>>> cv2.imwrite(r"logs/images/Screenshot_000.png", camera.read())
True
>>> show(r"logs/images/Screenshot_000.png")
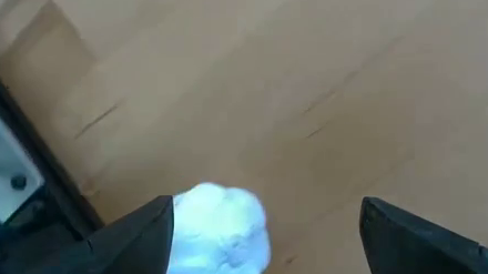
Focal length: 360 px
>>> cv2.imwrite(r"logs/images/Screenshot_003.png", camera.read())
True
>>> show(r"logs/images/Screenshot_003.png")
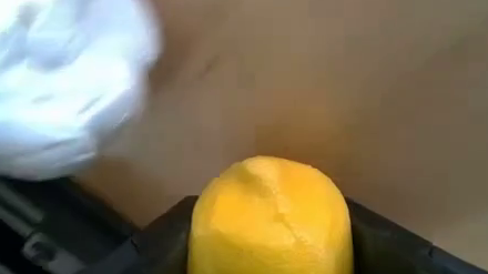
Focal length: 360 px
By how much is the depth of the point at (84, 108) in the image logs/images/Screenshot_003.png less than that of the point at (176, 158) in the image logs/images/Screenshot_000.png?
12.4 cm
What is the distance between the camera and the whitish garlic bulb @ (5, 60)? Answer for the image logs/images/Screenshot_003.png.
Around 6.7 cm
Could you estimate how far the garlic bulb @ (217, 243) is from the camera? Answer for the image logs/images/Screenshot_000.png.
Around 14.8 cm
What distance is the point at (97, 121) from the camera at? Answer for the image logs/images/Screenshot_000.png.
Around 20.9 cm
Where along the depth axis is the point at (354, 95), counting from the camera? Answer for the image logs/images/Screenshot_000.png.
Around 18.1 cm
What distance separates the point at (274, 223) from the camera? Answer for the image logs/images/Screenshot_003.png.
Around 7.7 cm
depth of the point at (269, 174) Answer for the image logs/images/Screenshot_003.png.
Around 8.6 cm
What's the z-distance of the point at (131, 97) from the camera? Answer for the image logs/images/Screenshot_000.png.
Around 20.3 cm
